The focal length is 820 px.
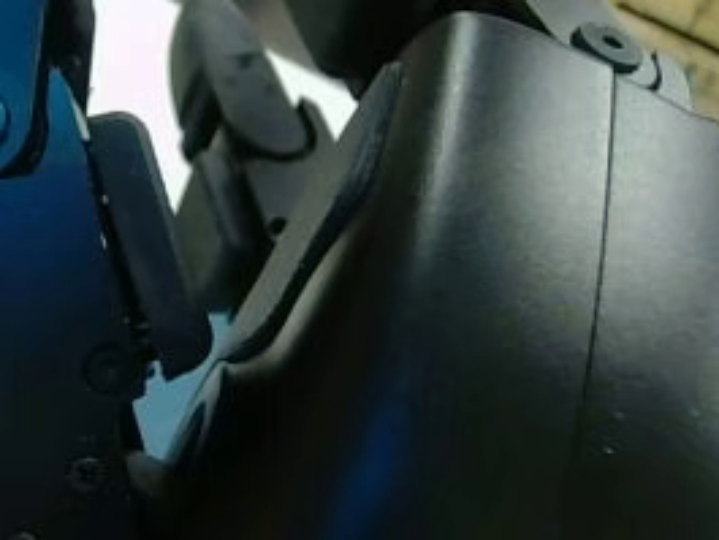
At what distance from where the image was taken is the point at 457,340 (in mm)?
60

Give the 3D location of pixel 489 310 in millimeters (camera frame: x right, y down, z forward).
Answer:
(9, 3, 62)

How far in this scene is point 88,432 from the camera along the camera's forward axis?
2.62 inches

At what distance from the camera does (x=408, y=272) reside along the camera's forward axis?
0.200 ft

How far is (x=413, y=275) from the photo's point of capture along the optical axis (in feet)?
0.20

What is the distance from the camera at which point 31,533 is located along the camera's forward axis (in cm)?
6.6

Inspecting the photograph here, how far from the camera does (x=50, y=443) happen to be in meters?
0.07

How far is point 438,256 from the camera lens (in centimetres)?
6.2

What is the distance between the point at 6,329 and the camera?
6.5cm

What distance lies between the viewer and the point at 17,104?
64 millimetres
